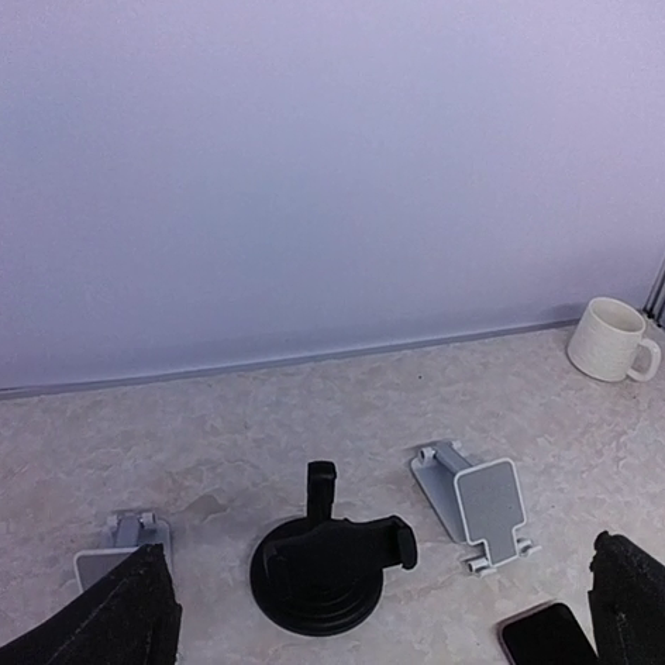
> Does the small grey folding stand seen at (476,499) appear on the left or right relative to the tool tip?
Right.
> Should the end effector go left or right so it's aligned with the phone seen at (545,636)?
Right.
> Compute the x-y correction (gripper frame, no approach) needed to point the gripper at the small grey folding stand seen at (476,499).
Right 3.5 in; down 9.1 in.
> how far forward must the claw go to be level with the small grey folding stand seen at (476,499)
Approximately 9.6 in.
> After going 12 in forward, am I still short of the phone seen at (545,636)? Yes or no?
No.
